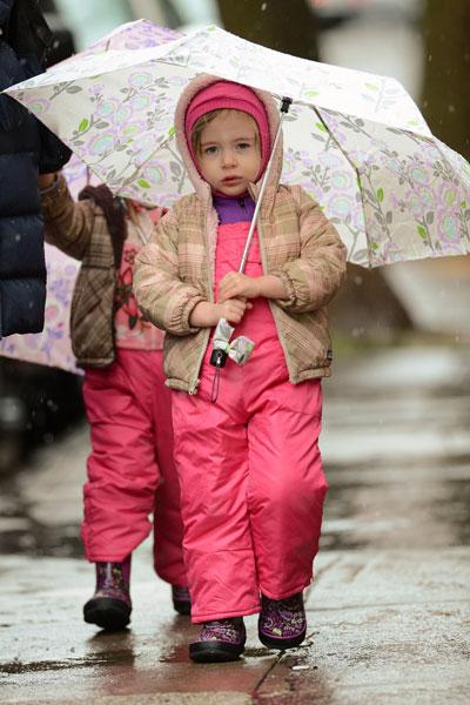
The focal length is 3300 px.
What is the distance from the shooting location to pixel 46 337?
41.8ft

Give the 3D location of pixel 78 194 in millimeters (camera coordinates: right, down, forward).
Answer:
(-593, -598, 12492)

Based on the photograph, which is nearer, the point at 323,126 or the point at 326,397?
the point at 323,126

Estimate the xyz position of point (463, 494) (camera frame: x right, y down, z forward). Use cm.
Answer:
(120, 75, 1741)

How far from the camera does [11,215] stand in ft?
32.8

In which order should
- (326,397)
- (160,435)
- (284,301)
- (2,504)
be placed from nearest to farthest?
(284,301) < (160,435) < (2,504) < (326,397)

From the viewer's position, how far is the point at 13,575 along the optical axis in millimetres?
13961

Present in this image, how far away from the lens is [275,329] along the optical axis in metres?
9.99

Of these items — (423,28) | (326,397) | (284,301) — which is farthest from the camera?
(423,28)

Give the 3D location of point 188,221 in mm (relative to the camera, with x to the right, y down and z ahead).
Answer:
(-144, -405, 10211)

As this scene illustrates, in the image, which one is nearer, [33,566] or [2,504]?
[33,566]

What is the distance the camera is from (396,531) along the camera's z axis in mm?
15219

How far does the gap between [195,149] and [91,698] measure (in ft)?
7.65

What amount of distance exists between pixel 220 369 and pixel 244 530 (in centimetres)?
49

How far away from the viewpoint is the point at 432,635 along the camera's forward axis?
1004 cm

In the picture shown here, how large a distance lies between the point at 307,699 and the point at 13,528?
8546 mm

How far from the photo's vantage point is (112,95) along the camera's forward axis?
1103 centimetres

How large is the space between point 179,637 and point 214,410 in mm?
1201

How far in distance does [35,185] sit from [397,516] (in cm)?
633

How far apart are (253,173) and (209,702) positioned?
236 cm

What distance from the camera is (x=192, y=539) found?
32.6ft

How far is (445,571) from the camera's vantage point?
42.1ft

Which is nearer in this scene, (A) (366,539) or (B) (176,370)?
(B) (176,370)
